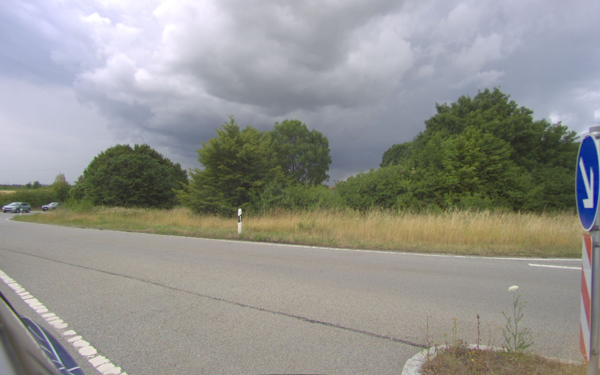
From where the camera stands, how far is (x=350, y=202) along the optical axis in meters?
21.1

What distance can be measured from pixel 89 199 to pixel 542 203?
3739 cm

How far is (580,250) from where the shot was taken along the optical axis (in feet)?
28.7

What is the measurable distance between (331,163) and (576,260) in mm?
21420

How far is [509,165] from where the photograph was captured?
21266 mm

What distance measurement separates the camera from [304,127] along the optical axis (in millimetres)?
28217

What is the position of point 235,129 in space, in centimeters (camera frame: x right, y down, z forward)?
(-405, -372, 2101)

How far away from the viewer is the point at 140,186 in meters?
31.8

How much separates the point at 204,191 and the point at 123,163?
16.5m

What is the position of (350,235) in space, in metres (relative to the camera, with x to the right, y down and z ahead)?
(2.06, 1.80, 11.72)

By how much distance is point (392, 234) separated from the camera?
1130 centimetres

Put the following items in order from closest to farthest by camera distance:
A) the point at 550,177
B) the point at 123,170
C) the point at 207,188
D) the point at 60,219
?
the point at 207,188
the point at 550,177
the point at 60,219
the point at 123,170

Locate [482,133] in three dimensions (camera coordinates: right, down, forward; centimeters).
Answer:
(1359, -374, 2269)

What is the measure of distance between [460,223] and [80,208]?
37.1 metres

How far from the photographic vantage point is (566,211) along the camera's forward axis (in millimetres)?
20861

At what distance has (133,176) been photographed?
32030 millimetres

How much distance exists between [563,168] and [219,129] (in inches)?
968

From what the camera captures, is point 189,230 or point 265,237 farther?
point 189,230

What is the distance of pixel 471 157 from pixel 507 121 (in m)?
5.25

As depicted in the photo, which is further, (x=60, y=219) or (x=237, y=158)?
(x=60, y=219)

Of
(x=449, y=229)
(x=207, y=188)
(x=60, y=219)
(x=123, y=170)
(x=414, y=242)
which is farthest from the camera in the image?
(x=123, y=170)

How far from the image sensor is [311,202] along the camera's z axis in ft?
70.4

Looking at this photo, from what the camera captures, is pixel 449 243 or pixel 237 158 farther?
pixel 237 158
